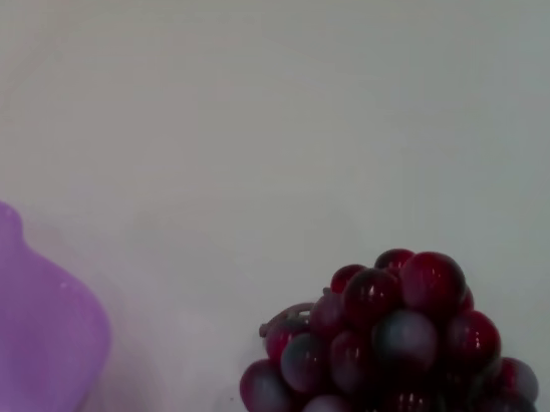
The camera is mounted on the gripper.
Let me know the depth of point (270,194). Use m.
Maybe 0.314 meters.
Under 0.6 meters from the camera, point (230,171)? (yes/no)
Yes
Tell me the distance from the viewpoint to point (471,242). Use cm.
The camera is 28.9 centimeters from point (471,242).
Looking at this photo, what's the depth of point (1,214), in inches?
It's 10.0 inches away.
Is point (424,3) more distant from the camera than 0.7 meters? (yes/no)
No
